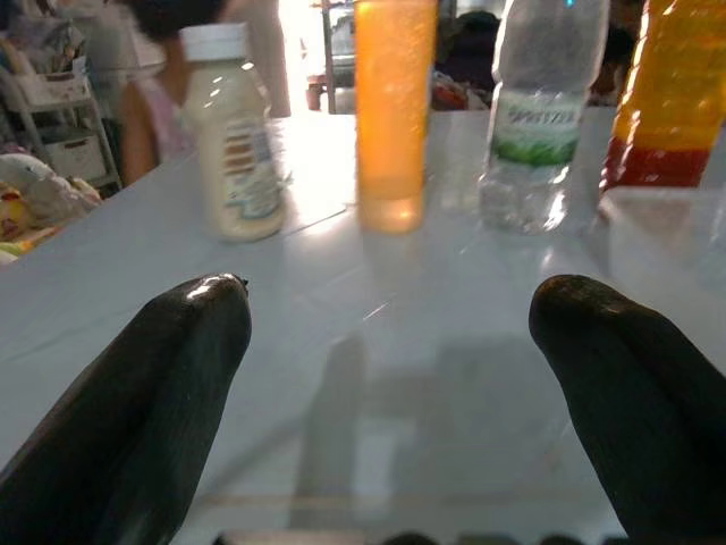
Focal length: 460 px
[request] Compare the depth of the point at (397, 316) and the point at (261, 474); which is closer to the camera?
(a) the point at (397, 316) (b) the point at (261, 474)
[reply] (b)
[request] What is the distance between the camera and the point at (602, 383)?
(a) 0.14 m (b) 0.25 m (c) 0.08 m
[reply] (c)
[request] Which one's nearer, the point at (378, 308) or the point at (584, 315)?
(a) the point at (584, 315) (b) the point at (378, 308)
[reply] (a)
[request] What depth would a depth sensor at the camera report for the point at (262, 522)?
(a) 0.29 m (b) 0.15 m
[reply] (b)
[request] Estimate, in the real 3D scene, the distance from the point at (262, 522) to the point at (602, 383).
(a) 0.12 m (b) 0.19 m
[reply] (a)
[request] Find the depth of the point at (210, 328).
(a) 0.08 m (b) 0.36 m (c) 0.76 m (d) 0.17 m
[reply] (a)
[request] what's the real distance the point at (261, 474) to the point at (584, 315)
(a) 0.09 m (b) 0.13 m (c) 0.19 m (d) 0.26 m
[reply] (b)
